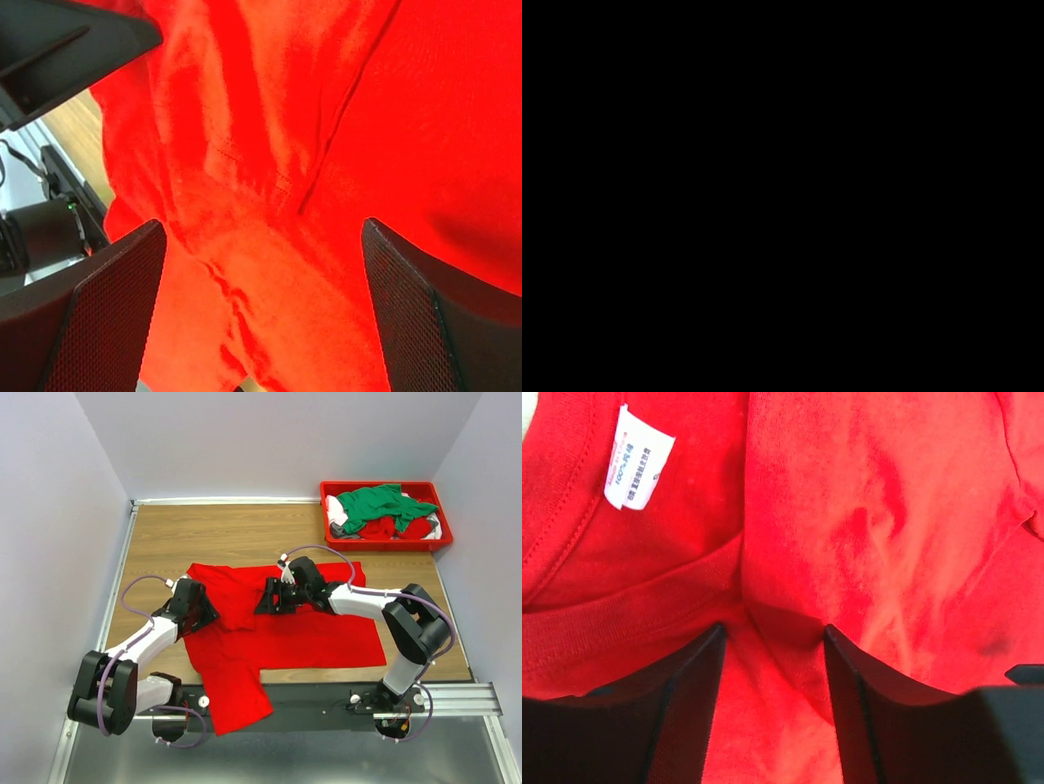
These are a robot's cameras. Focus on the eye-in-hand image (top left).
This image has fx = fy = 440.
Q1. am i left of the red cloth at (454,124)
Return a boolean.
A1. True

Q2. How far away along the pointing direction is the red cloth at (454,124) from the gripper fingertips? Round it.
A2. Roughly 3 centimeters ahead of the tips.

